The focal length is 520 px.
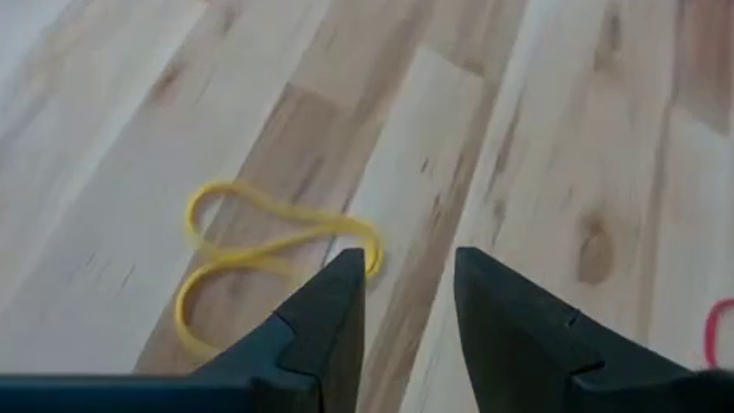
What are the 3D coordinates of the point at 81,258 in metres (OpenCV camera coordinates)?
(-0.094, 0.017, 0.170)

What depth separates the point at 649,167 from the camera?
25.1 centimetres

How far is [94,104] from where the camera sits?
0.608ft

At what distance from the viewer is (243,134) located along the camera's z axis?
19.8cm

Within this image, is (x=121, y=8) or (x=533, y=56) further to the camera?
(x=533, y=56)

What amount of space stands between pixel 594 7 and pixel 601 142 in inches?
3.30

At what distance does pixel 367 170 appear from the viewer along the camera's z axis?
20.8 centimetres

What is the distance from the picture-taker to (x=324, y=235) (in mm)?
195

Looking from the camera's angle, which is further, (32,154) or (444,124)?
(444,124)

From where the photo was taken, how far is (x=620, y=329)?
0.719ft

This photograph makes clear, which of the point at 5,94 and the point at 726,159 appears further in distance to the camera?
the point at 726,159

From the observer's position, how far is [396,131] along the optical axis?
0.713 feet

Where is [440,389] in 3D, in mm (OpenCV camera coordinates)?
(27, 67, 191)

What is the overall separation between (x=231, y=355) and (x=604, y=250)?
0.21 metres

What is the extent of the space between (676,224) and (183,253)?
0.22 metres

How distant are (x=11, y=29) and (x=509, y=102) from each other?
205 millimetres

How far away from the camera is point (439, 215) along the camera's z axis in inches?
8.33
